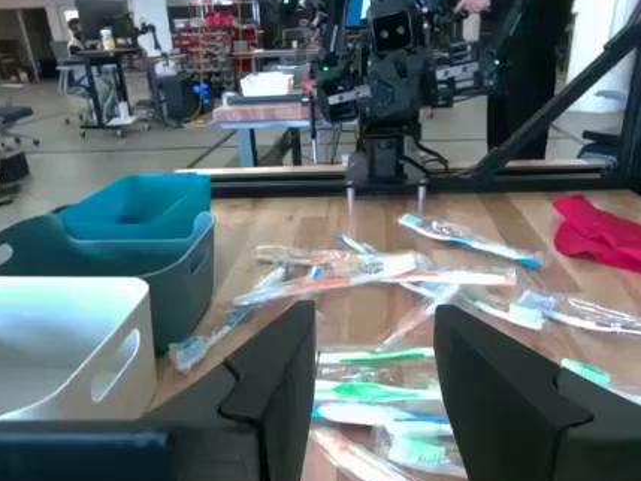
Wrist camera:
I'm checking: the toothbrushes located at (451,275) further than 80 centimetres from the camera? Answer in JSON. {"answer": false}
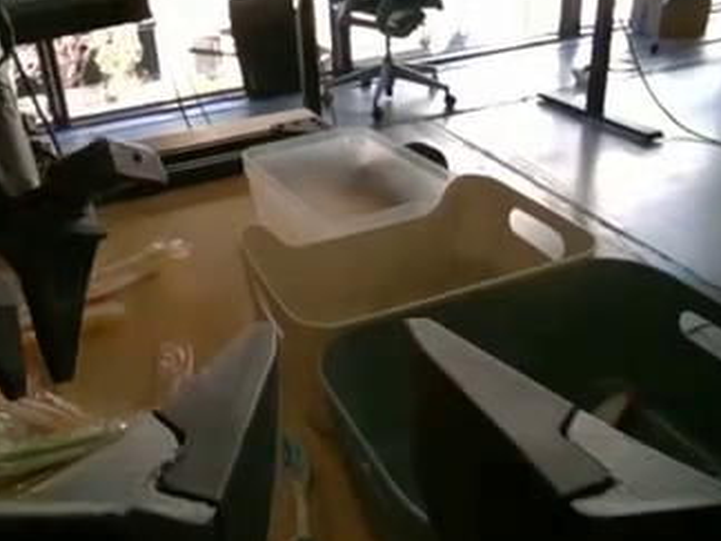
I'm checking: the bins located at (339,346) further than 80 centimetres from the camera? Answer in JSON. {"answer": false}
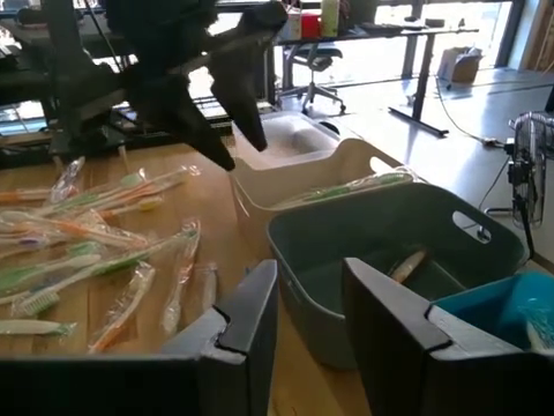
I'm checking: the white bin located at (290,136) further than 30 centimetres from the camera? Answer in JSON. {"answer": true}
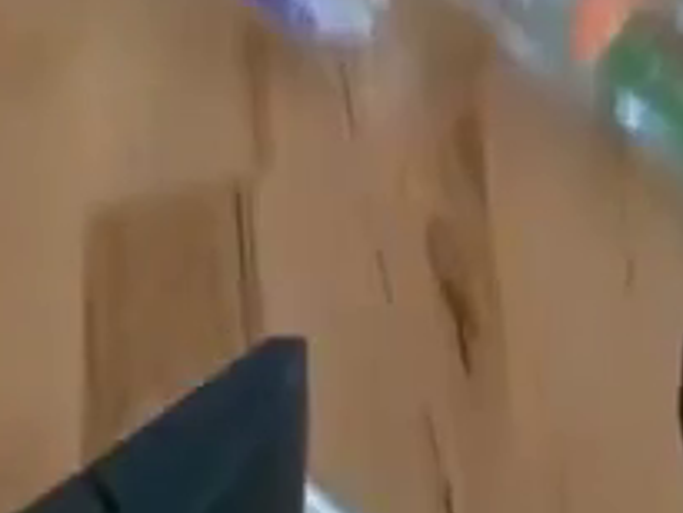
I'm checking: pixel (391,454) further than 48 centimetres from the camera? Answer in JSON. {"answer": false}
